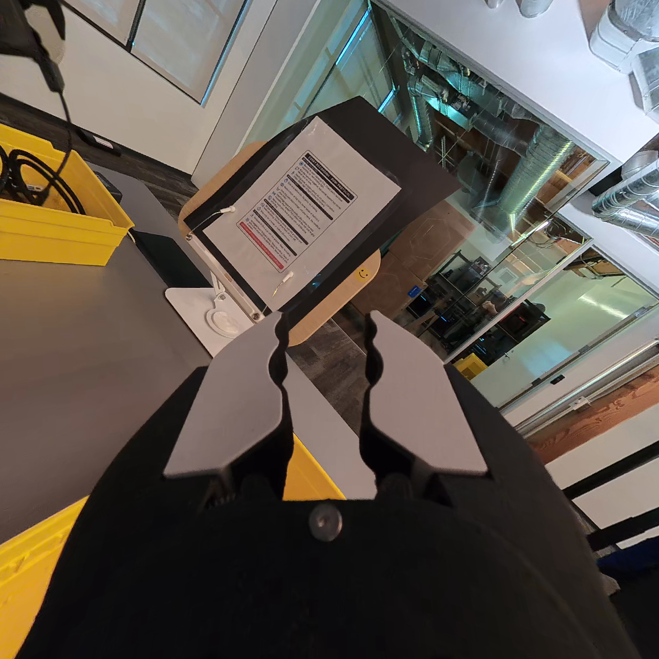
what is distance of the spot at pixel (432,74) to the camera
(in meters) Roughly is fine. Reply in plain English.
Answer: Roughly 3.4 m from the viewpoint.
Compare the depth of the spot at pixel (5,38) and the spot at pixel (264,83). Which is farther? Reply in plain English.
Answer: The spot at pixel (264,83) sits farther back.
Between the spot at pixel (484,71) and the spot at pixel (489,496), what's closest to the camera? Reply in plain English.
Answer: The spot at pixel (489,496), it seems.
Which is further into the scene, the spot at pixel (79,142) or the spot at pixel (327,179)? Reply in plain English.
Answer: The spot at pixel (79,142) is deeper.
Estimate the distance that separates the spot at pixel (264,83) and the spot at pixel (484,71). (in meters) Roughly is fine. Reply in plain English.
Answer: Straight line: 2.0 m.
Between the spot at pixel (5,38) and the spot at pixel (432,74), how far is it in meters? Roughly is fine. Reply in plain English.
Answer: It comes to 4.6 m.
